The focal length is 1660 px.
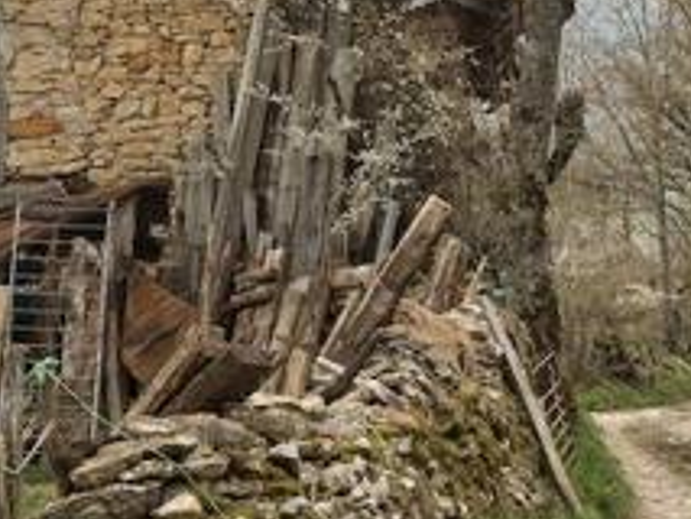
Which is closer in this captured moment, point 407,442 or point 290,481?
point 290,481

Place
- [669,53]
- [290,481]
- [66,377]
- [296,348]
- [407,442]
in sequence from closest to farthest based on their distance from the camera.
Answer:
[290,481] < [407,442] < [296,348] < [66,377] < [669,53]

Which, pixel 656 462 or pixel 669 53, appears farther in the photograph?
pixel 669 53

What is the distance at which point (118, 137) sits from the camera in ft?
47.6

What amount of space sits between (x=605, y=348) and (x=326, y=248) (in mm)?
14981

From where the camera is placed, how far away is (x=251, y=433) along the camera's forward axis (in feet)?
24.5

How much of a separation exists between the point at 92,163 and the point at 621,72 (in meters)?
21.0

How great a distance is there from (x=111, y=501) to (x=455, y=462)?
3.90 m

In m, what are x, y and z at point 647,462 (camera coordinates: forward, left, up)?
(17.90, -3.29, -2.21)

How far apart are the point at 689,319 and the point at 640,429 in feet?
34.4

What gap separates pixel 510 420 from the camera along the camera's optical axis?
12592mm

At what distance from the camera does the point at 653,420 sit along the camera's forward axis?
76.2 ft

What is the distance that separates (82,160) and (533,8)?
418 cm

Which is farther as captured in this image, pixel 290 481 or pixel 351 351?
pixel 351 351

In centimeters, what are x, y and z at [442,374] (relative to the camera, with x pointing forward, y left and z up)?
(1095, -65, -76)

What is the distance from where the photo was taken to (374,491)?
8.29 metres

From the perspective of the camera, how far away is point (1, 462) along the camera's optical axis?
6.22 meters

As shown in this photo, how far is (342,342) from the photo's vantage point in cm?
1054

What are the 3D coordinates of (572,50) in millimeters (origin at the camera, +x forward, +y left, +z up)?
(37404, -5117, 4703)

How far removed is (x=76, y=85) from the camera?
47.9 feet

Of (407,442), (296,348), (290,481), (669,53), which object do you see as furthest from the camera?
(669,53)

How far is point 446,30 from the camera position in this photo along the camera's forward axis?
15621 mm

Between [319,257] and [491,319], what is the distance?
150 cm
